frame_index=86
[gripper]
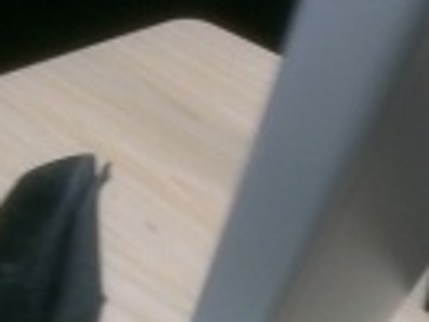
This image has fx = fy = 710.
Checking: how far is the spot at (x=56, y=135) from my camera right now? Approx. 0.426 meters
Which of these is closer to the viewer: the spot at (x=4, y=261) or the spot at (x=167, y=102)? The spot at (x=4, y=261)
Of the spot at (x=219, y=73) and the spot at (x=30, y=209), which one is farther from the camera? The spot at (x=219, y=73)
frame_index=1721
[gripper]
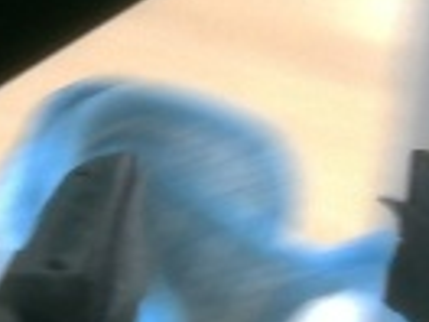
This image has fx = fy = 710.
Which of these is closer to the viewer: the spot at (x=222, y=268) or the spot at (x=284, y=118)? The spot at (x=222, y=268)
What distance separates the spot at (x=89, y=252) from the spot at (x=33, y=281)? Approx. 0.007 meters
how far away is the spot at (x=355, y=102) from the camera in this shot Approx. 0.420 meters
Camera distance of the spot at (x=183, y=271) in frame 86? Approx. 0.336 meters
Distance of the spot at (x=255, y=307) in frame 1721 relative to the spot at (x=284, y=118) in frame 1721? Approx. 0.274 meters
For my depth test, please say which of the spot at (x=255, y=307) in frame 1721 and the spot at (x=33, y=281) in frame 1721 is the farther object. The spot at (x=255, y=307) in frame 1721
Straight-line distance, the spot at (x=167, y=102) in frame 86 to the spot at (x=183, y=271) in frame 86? Approx. 0.159 meters
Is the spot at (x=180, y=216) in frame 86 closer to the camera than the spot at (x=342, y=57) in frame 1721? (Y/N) Y
